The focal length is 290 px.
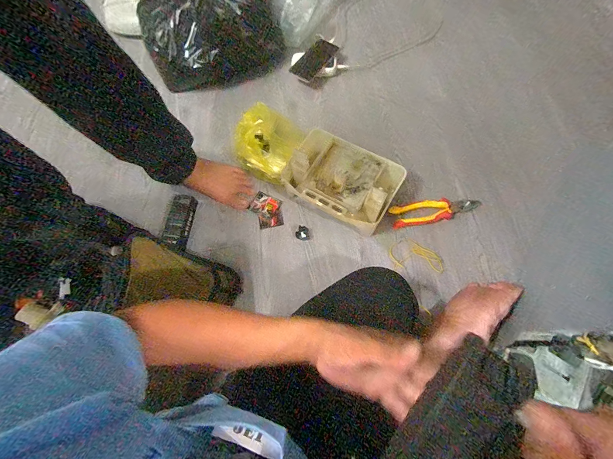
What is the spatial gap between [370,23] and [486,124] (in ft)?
1.597

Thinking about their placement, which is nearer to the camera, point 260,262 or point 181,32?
point 260,262

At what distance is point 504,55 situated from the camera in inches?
33.31

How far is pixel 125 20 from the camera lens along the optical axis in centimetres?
100.8

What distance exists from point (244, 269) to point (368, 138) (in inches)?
18.52

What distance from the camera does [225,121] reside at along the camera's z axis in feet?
2.614

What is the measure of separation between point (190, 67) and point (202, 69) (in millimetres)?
31

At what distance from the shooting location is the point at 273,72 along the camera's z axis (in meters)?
0.831

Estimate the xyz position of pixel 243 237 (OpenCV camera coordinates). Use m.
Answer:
(-0.149, 0.019, 0.685)

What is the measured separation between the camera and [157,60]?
2.639 feet

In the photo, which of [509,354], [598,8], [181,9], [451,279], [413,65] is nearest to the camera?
[509,354]

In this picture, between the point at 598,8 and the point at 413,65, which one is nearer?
the point at 413,65

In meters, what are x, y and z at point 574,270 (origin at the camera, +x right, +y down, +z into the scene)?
(0.451, 0.069, 0.487)

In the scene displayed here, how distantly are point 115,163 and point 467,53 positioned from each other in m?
1.080

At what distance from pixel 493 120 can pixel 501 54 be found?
0.255 metres

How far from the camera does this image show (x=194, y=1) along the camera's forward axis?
0.738m

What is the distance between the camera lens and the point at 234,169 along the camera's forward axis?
73.1cm

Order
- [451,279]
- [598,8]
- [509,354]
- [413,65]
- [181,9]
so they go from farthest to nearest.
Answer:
[598,8] > [413,65] > [181,9] > [451,279] > [509,354]

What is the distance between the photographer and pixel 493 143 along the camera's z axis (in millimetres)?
736

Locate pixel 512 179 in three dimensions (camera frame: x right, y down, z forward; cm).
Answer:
(49.8, -12.0, 70.0)

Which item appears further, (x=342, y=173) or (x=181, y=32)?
(x=181, y=32)

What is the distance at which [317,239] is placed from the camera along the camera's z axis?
2.204 ft

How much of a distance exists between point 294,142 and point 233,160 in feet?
0.545
